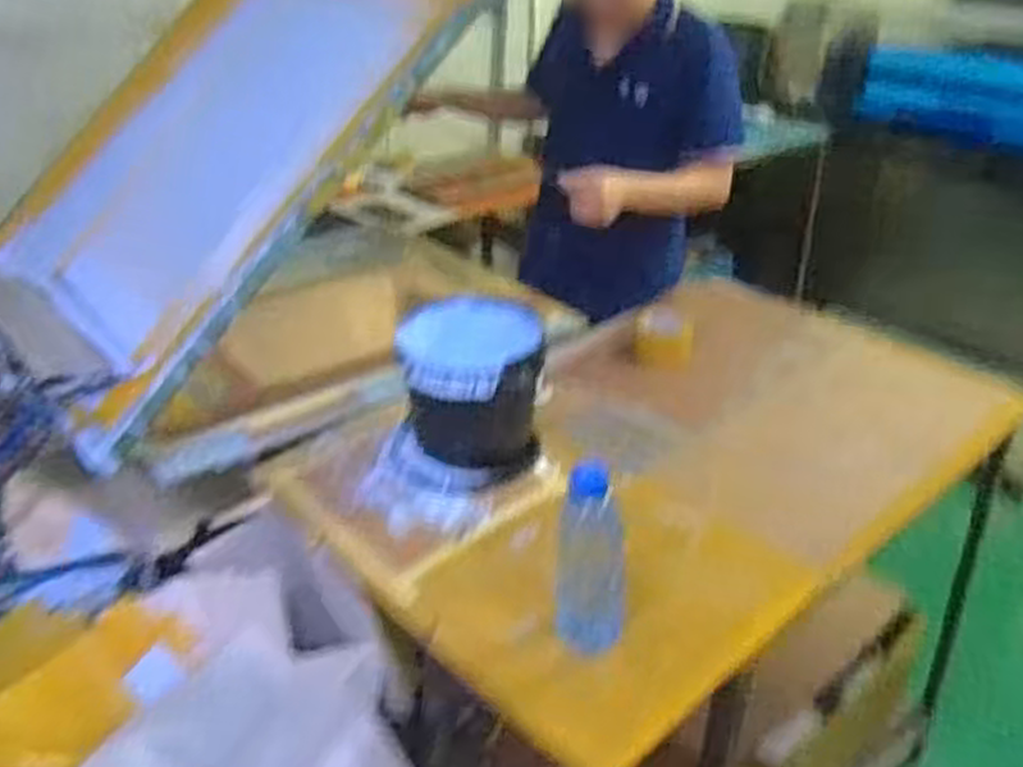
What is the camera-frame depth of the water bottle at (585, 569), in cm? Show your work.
Edge pixels: (590, 458), (588, 656)
Actual span parallel to the image plane ~ 20.7 cm
Apparent span = sqrt((590 - 588)**2 + (656 - 458)**2) = 198 px
Focal length ~ 920 px
Depth = focal length * actual span / apparent span = 920 * 20.7 / 198 = 96.2 cm
